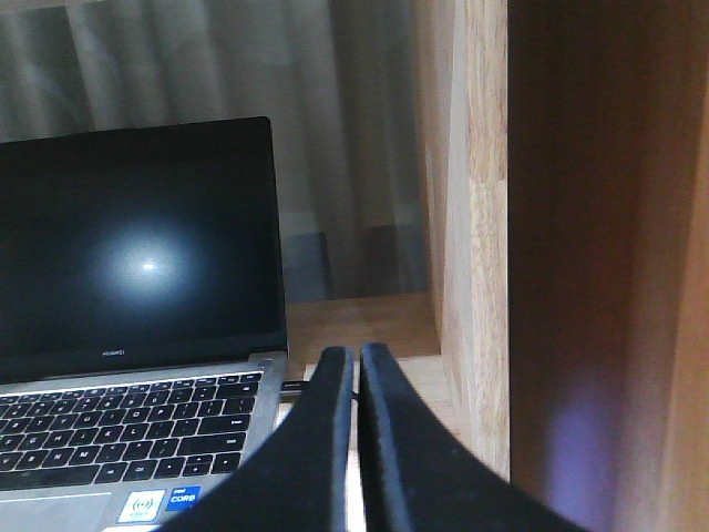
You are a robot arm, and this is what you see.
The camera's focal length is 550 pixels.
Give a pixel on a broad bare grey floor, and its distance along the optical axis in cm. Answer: Not visible
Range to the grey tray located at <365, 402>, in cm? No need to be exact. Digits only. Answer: Grey tray not found
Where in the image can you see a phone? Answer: Not in frame
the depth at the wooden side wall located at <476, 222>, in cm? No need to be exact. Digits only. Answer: 28
